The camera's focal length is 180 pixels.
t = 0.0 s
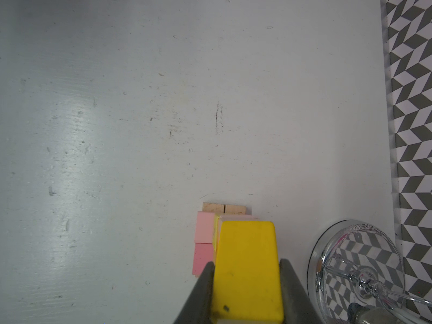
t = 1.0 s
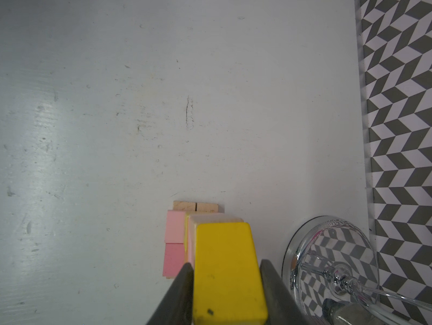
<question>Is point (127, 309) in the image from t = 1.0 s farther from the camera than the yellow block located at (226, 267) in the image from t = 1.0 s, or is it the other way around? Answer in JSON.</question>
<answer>{"value": "point (127, 309) in the image from t = 1.0 s"}</answer>
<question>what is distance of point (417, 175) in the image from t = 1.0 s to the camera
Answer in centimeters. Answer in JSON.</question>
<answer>{"value_cm": 24.8}</answer>
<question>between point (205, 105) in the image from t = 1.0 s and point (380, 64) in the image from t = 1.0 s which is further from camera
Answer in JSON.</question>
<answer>{"value": "point (380, 64) in the image from t = 1.0 s"}</answer>
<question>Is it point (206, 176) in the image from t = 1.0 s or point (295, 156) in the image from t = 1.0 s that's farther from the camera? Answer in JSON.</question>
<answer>{"value": "point (295, 156) in the image from t = 1.0 s"}</answer>
